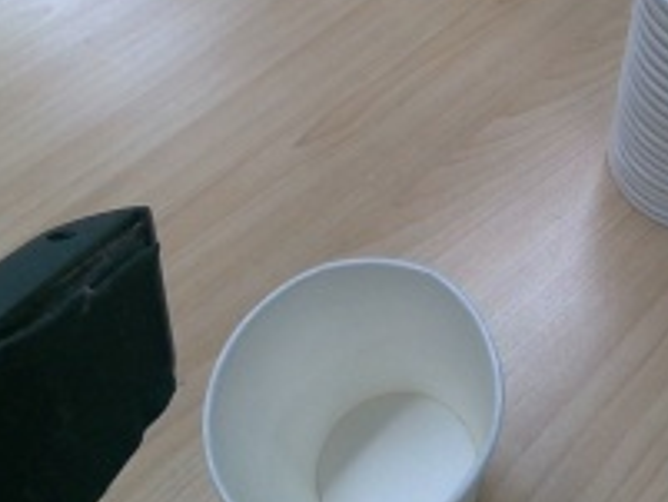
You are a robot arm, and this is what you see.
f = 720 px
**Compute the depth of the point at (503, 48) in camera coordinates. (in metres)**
That's 0.325 metres.

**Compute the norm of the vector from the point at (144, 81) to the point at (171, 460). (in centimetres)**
I'd say 18.1 centimetres.

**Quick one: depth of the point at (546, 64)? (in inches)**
Around 12.4 inches.

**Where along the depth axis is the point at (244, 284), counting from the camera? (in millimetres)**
Approximately 288 millimetres.

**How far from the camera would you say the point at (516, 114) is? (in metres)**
The point at (516, 114) sits about 0.303 metres away.

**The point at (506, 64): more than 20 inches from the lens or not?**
Nope

